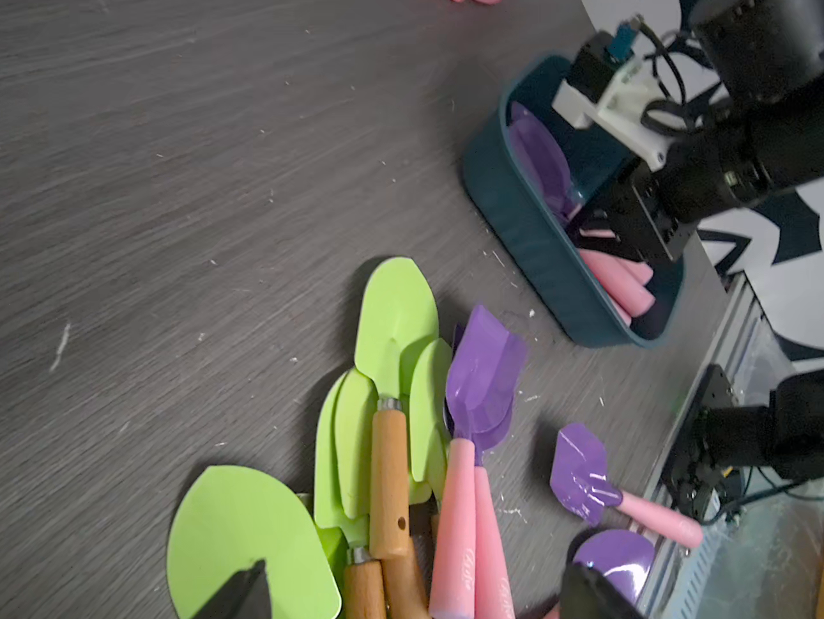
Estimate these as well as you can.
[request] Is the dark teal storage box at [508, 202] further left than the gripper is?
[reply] no
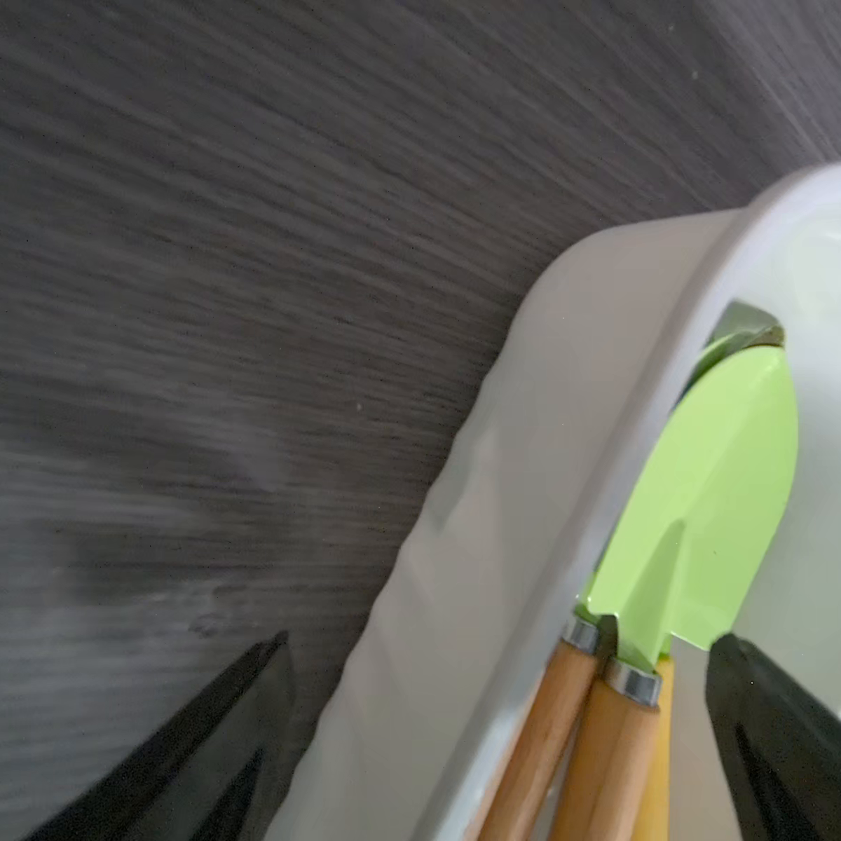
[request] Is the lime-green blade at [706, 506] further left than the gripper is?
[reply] no
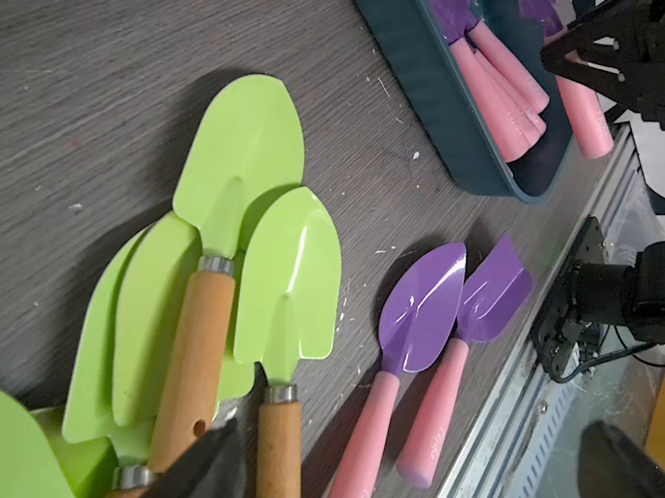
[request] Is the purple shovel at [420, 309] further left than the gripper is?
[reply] no
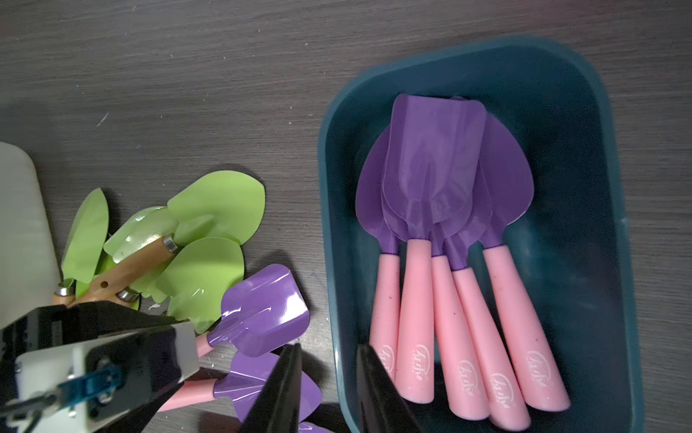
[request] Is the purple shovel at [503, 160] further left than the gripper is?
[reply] no
